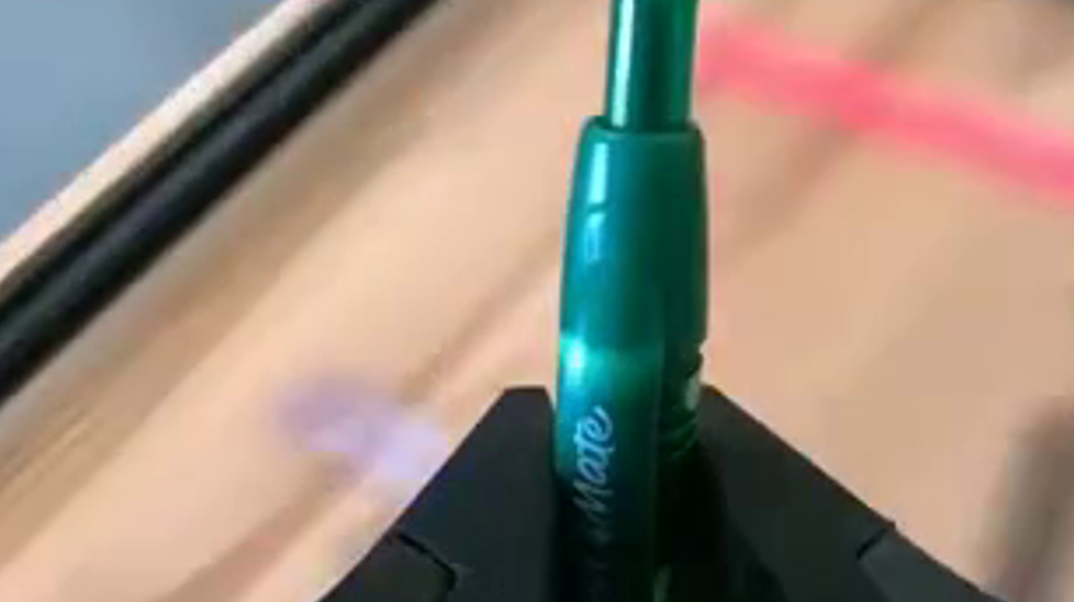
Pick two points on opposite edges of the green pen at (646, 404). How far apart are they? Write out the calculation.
Real size ≈ 1.1 cm
Endpoints: (554, 401), (697, 407)
Apparent size = √((697 − 554)² + (407 − 401)²) = 143 px
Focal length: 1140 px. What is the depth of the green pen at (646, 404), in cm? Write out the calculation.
Distance = focal length × real size ÷ apparent size = 1140 × 1.1 ÷ 143 = 8.8 cm
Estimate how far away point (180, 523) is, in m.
0.316
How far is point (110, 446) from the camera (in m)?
0.328
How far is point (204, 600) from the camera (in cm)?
30.4
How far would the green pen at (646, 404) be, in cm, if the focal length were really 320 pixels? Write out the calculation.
Distance = focal length × real size ÷ apparent size = 320 × 1.1 ÷ 143 = 2.5 cm
